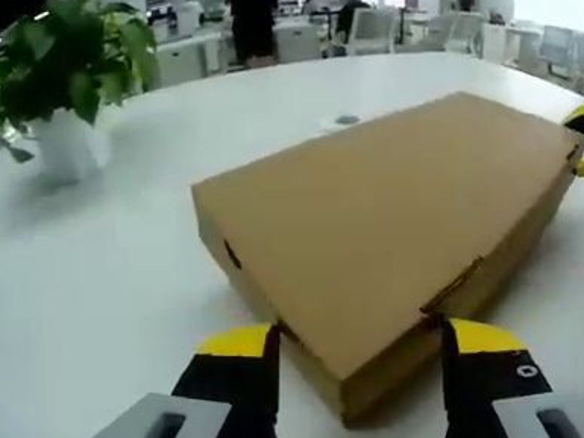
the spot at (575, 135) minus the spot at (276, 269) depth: 63 mm.
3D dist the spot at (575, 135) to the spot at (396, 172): 193 mm.
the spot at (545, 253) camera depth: 213 mm.
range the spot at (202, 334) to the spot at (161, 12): 6742 mm.
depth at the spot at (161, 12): 4977 mm.
